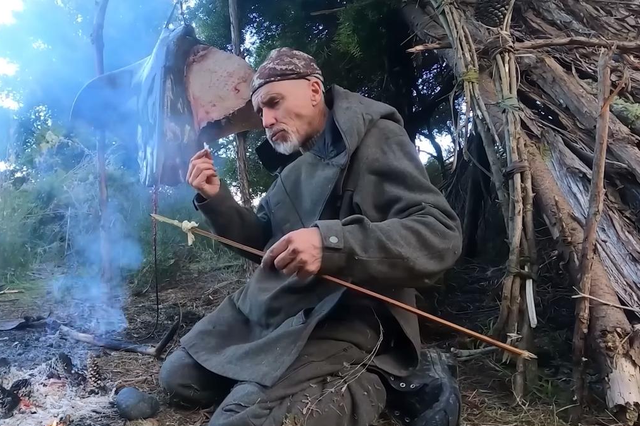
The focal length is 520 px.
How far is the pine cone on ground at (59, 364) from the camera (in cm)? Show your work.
Edge pixels: (60, 352), (60, 378)
Actual size ≈ 11.0 cm
Size in the image = 378 − 352 = 26 px
Distance from the camera = focal length × actual size / size in the image = 520 × 11.0 / 26 = 220.0 cm
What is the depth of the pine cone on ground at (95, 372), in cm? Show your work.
Edge pixels: (93, 355), (95, 394)
Actual size ≈ 16.4 cm
Size in the image = √((95 − 93)² + (394 − 355)²) = 39 px
Distance from the camera = focal length × actual size / size in the image = 520 × 16.4 / 39 = 218.7 cm
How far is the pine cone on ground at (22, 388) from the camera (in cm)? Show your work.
Edge pixels: (9, 389), (32, 389)
Actual size ≈ 8.8 cm
Size in the image = 32 − 9 = 23 px
Distance from the camera = focal length × actual size / size in the image = 520 × 8.8 / 23 = 199.0 cm
